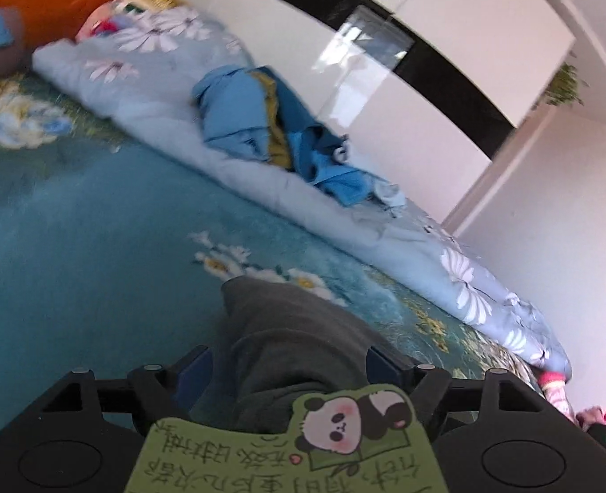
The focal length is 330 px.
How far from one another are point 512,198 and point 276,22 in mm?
2888

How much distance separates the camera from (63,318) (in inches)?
7.97

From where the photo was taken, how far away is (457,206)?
2.006 m

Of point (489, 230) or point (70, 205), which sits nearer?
point (70, 205)

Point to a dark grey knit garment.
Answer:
(289, 342)

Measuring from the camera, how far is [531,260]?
2.435 metres

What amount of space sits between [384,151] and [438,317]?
1.382 meters

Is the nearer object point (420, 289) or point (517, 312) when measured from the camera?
point (420, 289)

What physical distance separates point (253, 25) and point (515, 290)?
2.797 m

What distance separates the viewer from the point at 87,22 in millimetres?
714

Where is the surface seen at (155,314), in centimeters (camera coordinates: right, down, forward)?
(-13.1, 5.9, 26.9)

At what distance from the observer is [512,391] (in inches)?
2.89

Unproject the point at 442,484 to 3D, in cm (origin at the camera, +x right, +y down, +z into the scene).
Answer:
(2.5, 4.0, 4.2)

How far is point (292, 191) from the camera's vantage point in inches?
23.14

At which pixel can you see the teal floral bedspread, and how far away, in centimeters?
[67,249], 25.5 centimeters

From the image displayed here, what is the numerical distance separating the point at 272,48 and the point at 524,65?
1.552m

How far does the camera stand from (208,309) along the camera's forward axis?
0.317 m

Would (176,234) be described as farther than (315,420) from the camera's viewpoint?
Yes

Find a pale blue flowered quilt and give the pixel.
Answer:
(318, 214)

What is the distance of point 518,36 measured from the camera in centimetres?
142.1
